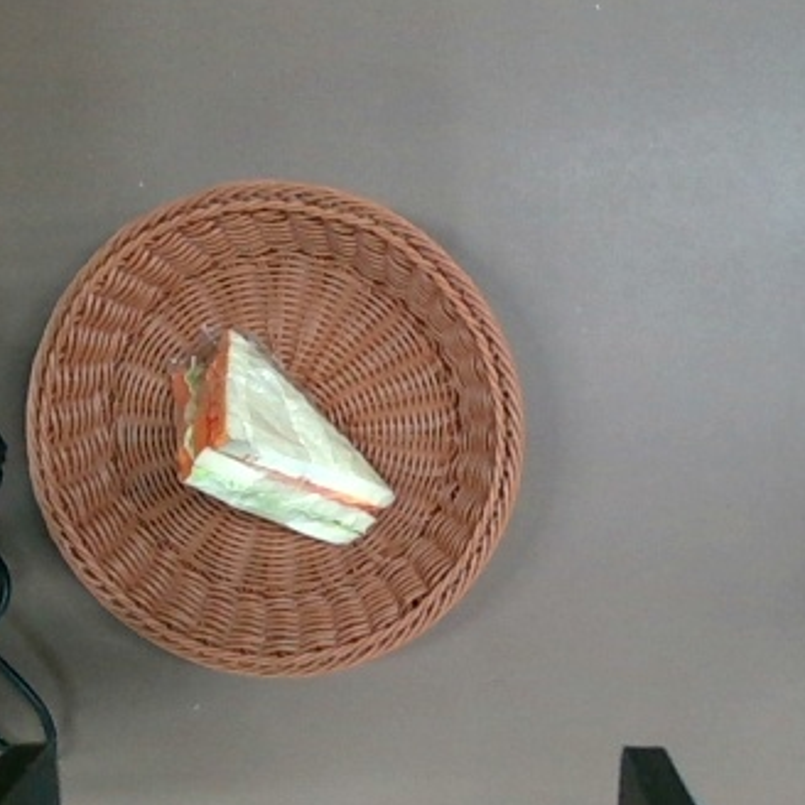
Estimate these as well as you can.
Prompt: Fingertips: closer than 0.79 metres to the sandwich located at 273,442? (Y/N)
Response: Y

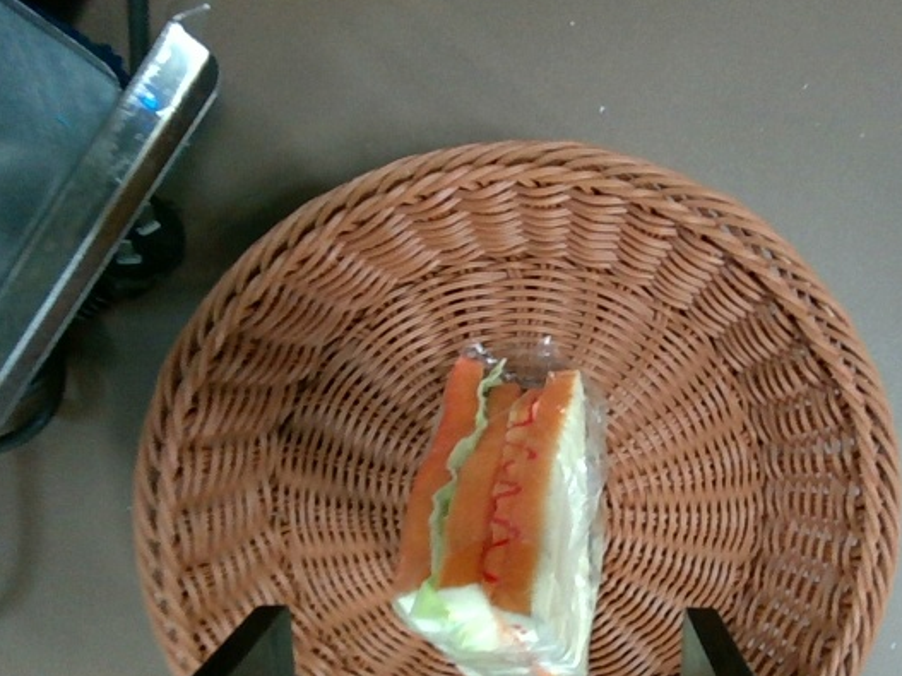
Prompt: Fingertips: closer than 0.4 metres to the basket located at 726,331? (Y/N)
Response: Y

